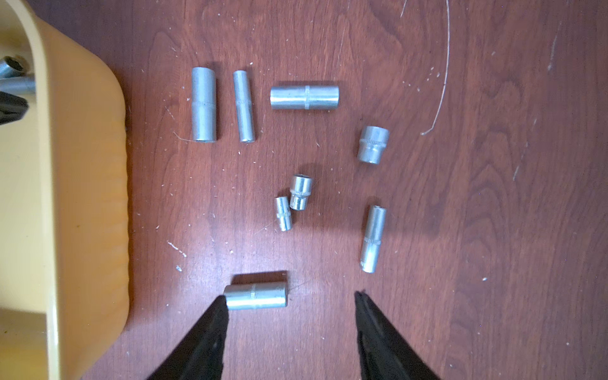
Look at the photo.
- forward reach from the jaw tips to the sockets: 94 millimetres
- tool-frame planar TCP move to the sockets: 4 millimetres right, 74 millimetres up
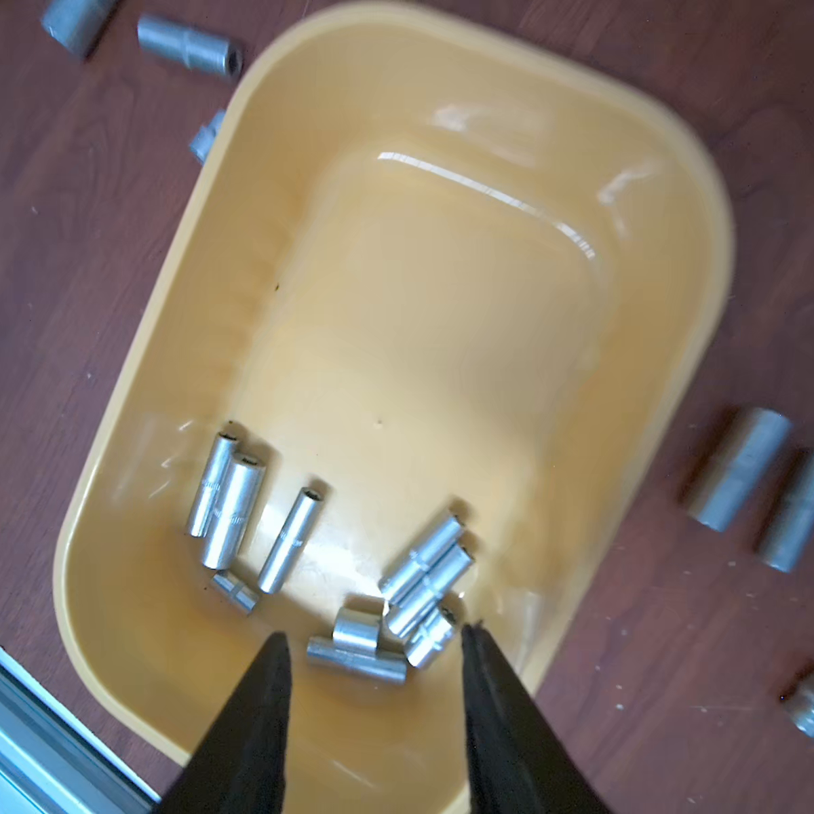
- forward reach from the jaw tips to the storage box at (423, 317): 134 millimetres
- tool-frame planar TCP move to the storage box: 14 millimetres right, 29 millimetres up
